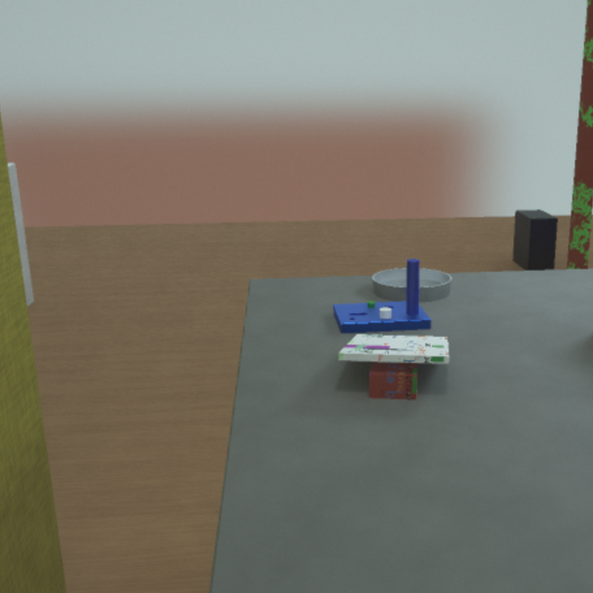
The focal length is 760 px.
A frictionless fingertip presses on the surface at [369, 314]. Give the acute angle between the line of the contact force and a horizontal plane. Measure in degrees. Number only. 89
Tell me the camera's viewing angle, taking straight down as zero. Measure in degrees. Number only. 74
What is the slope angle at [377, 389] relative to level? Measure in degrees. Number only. 90
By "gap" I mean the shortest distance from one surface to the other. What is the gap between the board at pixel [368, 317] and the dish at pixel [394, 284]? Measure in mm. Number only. 33
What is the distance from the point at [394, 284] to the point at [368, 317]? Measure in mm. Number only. 194
